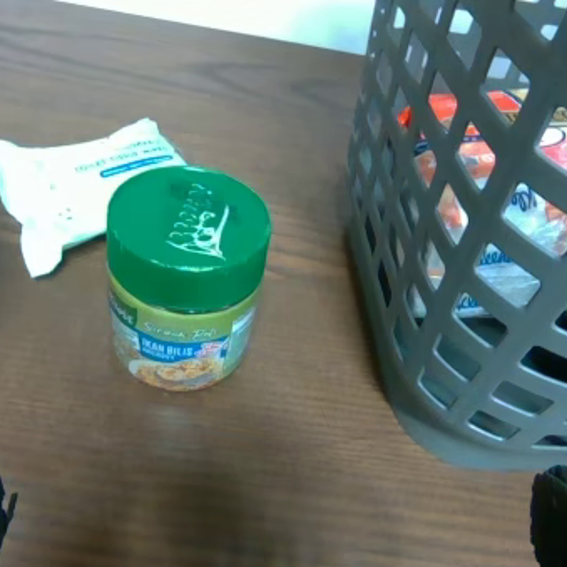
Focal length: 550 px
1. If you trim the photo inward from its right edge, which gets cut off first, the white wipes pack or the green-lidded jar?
the green-lidded jar
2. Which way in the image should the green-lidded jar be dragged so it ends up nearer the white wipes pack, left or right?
left
